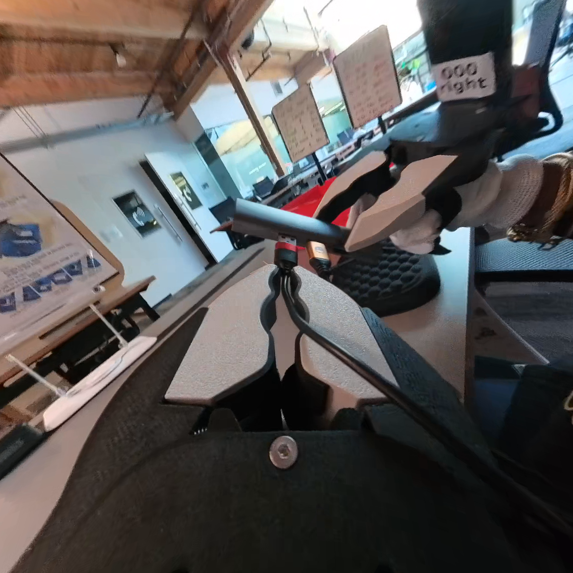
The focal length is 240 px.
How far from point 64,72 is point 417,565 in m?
5.50

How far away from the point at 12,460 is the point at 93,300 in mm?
273

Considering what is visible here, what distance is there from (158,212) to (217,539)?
18.305 ft

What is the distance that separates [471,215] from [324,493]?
234 millimetres

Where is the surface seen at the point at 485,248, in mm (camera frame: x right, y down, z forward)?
(272, -52, 329)

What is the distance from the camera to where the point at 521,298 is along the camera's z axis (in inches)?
40.95

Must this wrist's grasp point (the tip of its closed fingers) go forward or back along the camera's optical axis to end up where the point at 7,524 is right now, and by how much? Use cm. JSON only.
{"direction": "forward", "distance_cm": 12.2}

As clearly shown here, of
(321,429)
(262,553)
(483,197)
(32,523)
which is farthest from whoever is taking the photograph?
(32,523)

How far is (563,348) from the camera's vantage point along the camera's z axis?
80.3cm

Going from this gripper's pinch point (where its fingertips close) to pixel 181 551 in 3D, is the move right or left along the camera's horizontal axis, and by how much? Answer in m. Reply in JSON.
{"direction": "left", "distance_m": 0.016}

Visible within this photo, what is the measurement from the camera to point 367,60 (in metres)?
1.12

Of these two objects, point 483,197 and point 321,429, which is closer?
point 321,429

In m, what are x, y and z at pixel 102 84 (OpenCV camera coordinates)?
(-2.864, -3.152, 3.742)

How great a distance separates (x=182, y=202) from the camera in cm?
496.8

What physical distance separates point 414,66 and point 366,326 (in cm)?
624.7

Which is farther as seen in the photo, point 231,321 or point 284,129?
point 284,129

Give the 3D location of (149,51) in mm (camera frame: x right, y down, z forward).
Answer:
(-2195, -3778, 3865)

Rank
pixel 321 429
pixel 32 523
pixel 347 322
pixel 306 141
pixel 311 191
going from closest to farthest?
pixel 347 322 < pixel 321 429 < pixel 32 523 < pixel 311 191 < pixel 306 141

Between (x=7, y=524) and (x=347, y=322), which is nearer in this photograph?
(x=347, y=322)

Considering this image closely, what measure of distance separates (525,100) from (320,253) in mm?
2024

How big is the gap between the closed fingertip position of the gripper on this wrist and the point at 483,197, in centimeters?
17.6

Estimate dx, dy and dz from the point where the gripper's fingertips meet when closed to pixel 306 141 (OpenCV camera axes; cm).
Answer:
(11.8, -85.0, 127.9)

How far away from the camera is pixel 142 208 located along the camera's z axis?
15.007 feet

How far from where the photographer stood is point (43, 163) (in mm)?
3608

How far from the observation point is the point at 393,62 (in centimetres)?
110.7

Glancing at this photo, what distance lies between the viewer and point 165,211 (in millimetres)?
4878

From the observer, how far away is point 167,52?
409.8cm
